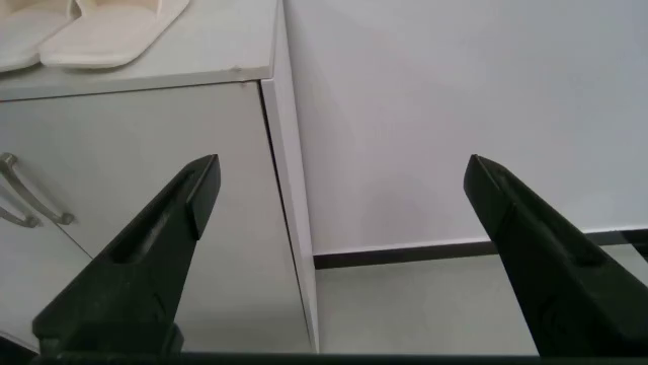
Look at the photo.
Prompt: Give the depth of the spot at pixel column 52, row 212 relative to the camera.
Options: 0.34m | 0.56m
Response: 0.34m

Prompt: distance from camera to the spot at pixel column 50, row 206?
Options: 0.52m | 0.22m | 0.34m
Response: 0.34m

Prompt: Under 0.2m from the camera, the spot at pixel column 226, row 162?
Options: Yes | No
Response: No

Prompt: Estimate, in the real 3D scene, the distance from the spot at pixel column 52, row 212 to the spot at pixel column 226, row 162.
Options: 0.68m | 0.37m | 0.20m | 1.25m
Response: 0.20m

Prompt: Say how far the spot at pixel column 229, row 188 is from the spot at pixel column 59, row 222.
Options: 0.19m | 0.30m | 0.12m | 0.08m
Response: 0.19m

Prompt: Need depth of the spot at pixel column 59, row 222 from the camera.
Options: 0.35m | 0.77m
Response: 0.35m

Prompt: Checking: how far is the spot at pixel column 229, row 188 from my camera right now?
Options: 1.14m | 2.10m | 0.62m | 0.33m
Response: 0.33m

